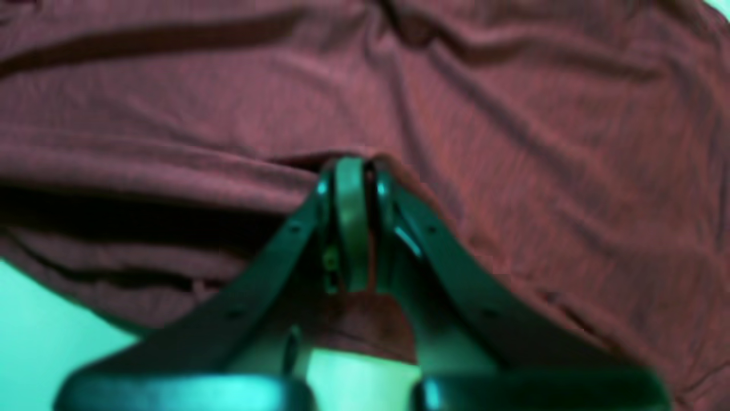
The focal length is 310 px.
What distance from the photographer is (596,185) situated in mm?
156

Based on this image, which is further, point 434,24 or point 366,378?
point 434,24

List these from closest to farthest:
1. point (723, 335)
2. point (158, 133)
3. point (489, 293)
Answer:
point (489, 293)
point (723, 335)
point (158, 133)

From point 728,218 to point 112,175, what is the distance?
0.295 meters

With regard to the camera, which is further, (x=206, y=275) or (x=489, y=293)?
(x=206, y=275)

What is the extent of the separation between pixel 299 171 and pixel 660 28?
0.235 meters

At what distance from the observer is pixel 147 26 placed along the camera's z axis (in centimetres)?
19.5

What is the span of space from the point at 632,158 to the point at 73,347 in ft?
0.972

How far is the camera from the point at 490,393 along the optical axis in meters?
0.035

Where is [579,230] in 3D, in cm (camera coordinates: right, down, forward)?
(10.3, 1.2, 15.0)

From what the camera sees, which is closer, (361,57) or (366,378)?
(366,378)

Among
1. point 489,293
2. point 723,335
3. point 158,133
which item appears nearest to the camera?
point 489,293

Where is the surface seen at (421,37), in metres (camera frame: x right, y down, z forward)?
(0.033, -0.101, 0.187)

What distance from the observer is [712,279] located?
0.141 m

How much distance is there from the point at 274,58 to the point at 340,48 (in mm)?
41

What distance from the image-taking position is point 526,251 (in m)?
0.149

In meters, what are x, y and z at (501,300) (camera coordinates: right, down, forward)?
(0.025, 0.018, 0.058)

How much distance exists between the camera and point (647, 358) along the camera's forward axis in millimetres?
132

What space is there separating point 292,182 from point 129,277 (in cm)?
8.9

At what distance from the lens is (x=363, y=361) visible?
13.9 cm

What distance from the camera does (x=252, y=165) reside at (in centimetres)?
14.9

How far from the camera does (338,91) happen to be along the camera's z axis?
18.4 centimetres

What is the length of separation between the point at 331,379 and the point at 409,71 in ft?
0.547
